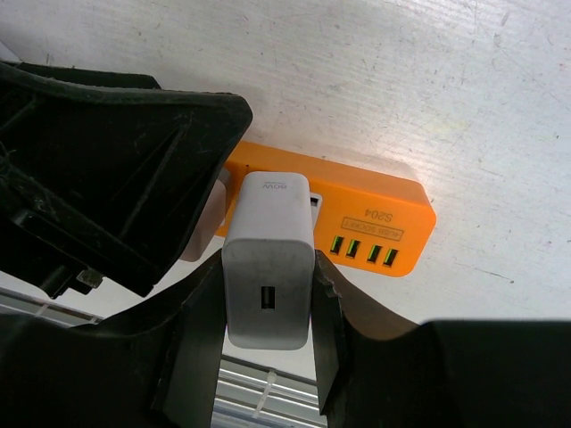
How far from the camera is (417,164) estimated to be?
0.200 m

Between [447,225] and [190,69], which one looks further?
[447,225]

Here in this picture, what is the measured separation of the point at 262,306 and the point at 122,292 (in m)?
0.201

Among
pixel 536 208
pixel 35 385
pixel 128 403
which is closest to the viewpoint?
pixel 35 385

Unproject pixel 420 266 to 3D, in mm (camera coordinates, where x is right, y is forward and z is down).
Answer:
(91, 234, 31)

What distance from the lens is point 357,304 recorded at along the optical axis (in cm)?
8.9

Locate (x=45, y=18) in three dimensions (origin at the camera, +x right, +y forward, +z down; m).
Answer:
(-0.127, 0.183, -0.106)

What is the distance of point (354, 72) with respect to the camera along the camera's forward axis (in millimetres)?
179

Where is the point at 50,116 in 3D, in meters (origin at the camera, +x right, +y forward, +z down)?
(-0.061, 0.090, -0.027)

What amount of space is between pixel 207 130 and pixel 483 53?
13.9 centimetres

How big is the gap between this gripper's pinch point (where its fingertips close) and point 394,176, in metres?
0.097

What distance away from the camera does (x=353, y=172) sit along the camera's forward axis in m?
0.196

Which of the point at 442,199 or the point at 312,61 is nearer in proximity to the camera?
the point at 312,61

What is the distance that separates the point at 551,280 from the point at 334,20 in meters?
0.213

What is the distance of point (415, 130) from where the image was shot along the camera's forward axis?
0.624 ft

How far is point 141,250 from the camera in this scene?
12.0 centimetres

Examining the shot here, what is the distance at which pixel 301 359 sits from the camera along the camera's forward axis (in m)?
0.297

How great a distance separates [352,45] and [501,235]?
0.146 meters

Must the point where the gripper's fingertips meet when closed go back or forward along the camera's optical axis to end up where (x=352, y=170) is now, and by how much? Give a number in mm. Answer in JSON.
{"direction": "forward", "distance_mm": 49}

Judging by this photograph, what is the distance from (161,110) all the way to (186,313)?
0.070 metres

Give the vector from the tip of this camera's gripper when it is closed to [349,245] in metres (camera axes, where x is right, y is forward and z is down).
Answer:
(0.042, 0.046, -0.002)

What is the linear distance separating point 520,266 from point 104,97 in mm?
249

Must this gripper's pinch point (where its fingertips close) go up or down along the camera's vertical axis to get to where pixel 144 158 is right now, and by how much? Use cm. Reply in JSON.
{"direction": "up", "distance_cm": 3.7}

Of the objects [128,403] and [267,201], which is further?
[267,201]

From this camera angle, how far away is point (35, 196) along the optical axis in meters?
0.081

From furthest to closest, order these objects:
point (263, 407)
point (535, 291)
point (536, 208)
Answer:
point (263, 407) → point (535, 291) → point (536, 208)

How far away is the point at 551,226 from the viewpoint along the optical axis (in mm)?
208
